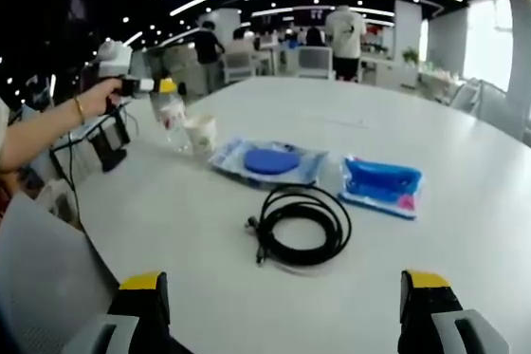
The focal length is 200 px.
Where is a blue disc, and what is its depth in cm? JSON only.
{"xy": [269, 163], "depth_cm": 35.6}
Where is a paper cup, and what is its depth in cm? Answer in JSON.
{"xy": [200, 135], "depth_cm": 37.7}
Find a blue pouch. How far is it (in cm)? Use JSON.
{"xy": [383, 183], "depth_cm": 28.7}
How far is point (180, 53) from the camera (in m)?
3.442
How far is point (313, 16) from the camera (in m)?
2.251
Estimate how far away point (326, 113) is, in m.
0.568
